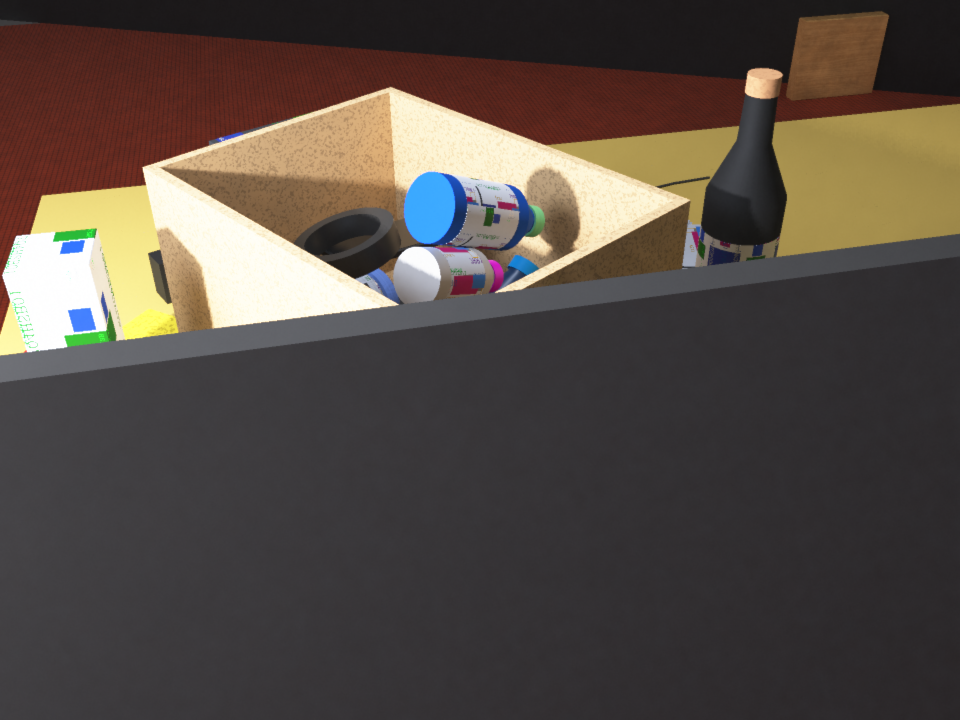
pixel <284, 38> depth estimate: 464.5 cm
the bottle at pixel <469, 212> distance from lens: 83.4 cm
pixel <686, 30> camera range: 414.6 cm
pixel <30, 247> depth: 82.7 cm
range to pixel <452, 105>: 397.3 cm
spatial distance pixel <284, 38> to the bottle at pixel <469, 212>: 415.3 cm
sensor-to-pixel <246, 194> distance: 100.1 cm
distance from camera to pixel <186, 322>: 99.7 cm
